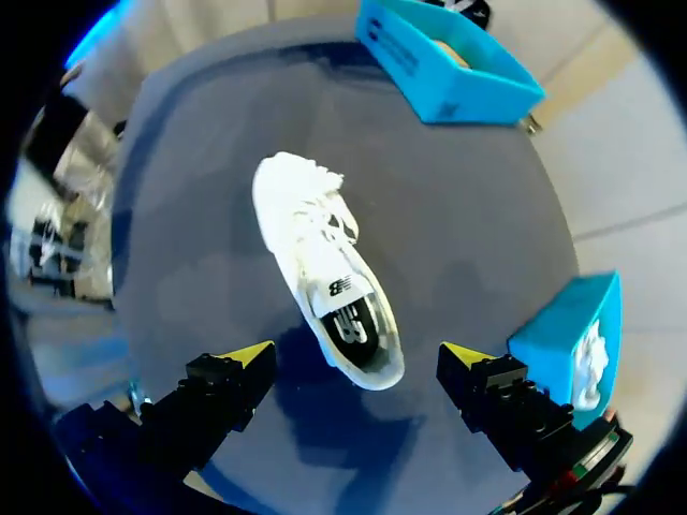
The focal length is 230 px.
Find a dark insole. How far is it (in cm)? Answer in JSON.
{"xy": [349, 323], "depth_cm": 24.9}
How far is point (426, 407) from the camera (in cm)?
28.5
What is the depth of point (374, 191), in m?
0.310
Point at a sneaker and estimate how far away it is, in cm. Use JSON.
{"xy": [323, 269], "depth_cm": 19.1}
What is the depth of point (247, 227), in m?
0.280
